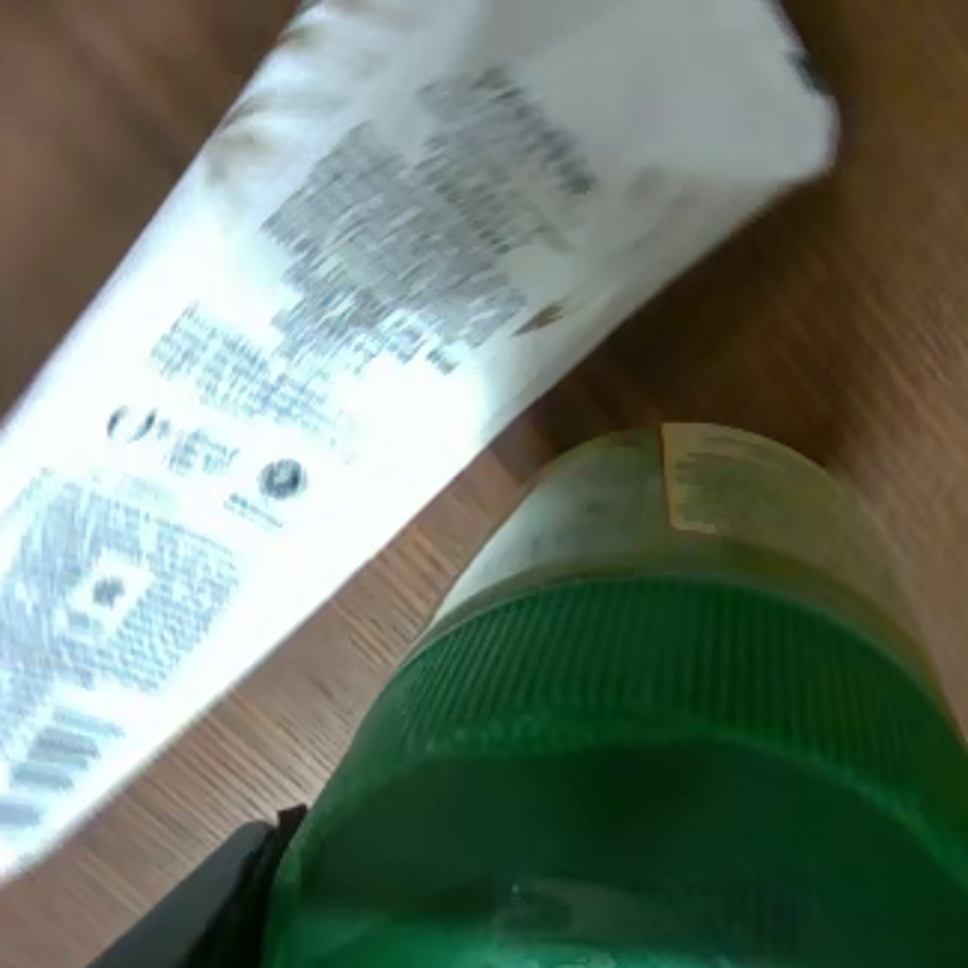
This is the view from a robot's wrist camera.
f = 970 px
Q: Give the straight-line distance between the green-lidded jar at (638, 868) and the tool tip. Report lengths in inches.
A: 1.2
